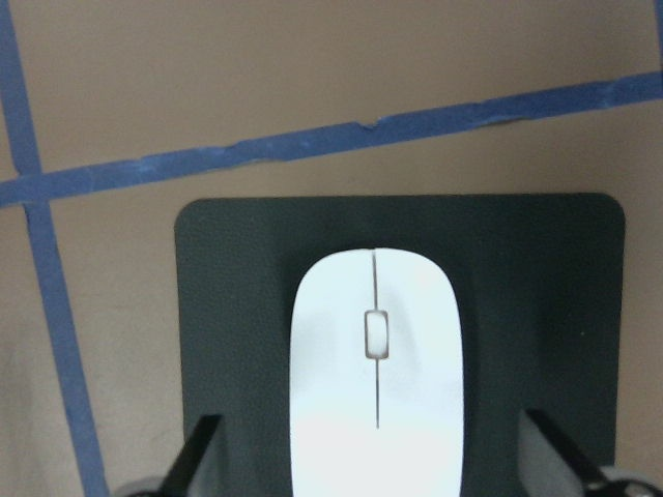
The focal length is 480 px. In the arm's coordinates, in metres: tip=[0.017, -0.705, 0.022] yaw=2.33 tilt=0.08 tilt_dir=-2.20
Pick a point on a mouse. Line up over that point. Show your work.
Mouse: at (375, 383)
Where the gripper would land: (368, 410)
Offset right in the picture ≈ 0.003 m
Offset up in the picture ≈ 0.009 m
Picture right, in the arm's axes = (cos(yaw), sin(yaw)) = (cos(2.33), sin(2.33)) = (-0.688, 0.725)
Picture up, in the arm's axes = (-sin(yaw), cos(yaw)) = (-0.725, -0.688)
Move = offset right × picture right + offset up × picture up = 0.003 × (-0.688, 0.725) + 0.009 × (-0.725, -0.688) = (-0.009, -0.004) m
Target = tip + move = (0.017, -0.705) + (-0.009, -0.004) = (0.008, -0.709) m
Distance to move = √((-0.009)² + (-0.004)²) = 0.010 m
Already lined up (within 0.02 m)? 0.010 < 0.02, so yes
